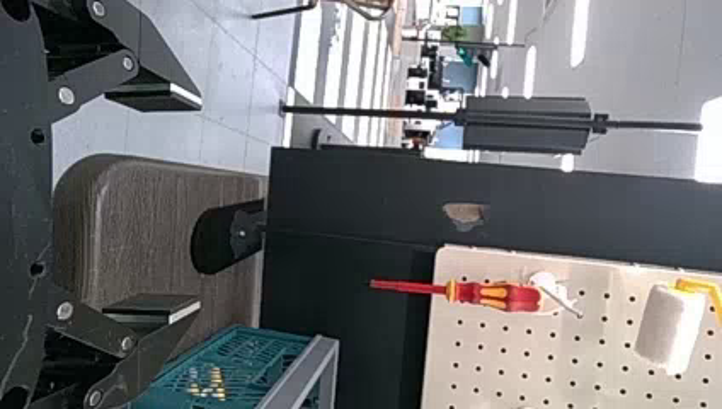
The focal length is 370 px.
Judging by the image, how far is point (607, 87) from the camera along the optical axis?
108.38 inches

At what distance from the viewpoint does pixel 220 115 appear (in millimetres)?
1265

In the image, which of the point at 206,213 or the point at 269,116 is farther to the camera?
the point at 269,116

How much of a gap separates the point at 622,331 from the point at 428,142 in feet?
11.611

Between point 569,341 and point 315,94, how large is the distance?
1.824m

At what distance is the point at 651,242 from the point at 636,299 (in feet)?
0.293

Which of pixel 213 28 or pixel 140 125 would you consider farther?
pixel 213 28

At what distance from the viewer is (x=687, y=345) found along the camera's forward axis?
368 millimetres

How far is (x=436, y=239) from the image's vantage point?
56.1 cm

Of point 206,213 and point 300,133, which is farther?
point 300,133

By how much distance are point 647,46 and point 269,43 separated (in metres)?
2.835

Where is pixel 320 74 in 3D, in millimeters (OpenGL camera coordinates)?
(-230, 734, -2090)

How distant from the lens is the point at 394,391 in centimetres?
54.8

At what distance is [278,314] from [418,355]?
230mm

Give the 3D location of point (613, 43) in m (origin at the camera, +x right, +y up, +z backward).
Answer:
(1.911, 1.211, -2.763)

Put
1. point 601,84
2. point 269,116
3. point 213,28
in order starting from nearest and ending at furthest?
1. point 213,28
2. point 269,116
3. point 601,84

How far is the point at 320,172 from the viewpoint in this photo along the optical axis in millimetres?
602

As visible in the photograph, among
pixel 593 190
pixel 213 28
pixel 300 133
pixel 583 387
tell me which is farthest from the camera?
pixel 300 133

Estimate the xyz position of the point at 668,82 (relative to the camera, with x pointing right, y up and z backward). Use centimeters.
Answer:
(227.0, 89.3, -269.9)

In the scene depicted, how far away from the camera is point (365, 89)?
3031 mm

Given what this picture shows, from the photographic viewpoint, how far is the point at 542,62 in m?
2.838

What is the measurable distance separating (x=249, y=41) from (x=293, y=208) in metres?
1.052

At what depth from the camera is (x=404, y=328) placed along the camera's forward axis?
550 mm
